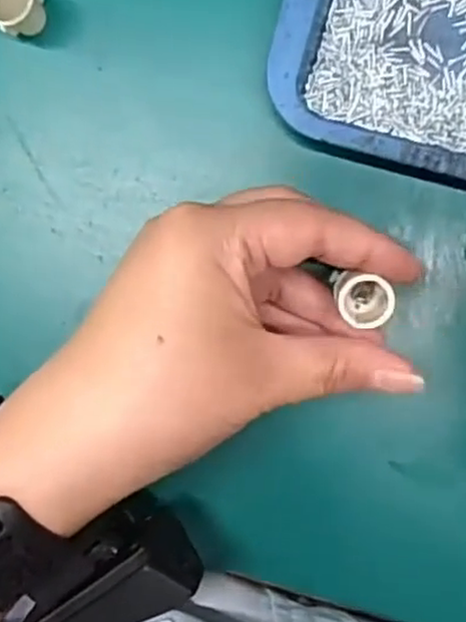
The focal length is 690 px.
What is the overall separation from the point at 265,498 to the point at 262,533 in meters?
0.015

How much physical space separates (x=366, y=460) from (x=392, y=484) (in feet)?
0.052

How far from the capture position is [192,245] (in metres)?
0.206

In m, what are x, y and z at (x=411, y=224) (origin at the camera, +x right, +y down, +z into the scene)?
(0.070, -0.034, 0.280)

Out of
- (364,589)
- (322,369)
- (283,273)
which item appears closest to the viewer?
(322,369)

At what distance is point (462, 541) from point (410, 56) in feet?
0.661

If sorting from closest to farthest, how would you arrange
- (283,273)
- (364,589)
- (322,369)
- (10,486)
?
(10,486) < (322,369) < (283,273) < (364,589)

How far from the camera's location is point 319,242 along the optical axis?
0.225 metres

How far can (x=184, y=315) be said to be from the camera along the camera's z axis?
20.5 centimetres

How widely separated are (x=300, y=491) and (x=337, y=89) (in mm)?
163

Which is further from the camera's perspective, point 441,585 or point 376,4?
point 441,585

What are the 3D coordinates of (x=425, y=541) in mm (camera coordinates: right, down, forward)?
(85, 101, 305)

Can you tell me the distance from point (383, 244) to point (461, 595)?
0.547ft

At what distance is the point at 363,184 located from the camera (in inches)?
10.89

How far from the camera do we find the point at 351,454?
30.3 cm

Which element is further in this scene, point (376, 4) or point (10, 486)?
point (376, 4)

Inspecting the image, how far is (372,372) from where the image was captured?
23.2 cm

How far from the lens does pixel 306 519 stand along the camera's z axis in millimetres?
299

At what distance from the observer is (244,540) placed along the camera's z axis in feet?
0.950

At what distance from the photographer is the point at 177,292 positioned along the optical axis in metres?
0.205

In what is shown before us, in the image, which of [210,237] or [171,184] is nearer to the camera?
[210,237]

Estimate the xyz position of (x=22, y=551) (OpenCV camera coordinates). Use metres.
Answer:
(-0.064, 0.073, 0.205)

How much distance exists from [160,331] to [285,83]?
0.349 ft
